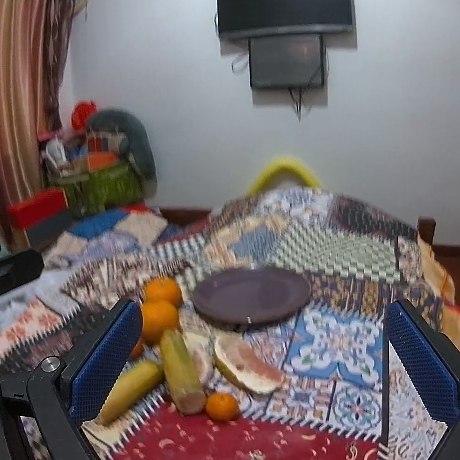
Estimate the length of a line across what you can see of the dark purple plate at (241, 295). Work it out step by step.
Real size: about 18.9 cm
Edge pixels: (192, 300), (311, 290)
Apparent size = sqrt((311 - 192)^2 + (300 - 290)^2) = 119 px
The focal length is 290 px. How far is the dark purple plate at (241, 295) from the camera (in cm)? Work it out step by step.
Depth = focal length * real size / apparent size = 290 * 18.9 / 119 = 46.1 cm
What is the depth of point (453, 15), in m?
0.999
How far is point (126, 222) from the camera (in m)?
1.130
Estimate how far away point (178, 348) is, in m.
0.302
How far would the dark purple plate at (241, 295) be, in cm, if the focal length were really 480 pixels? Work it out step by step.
Depth = focal length * real size / apparent size = 480 * 18.9 / 119 = 76.2 cm
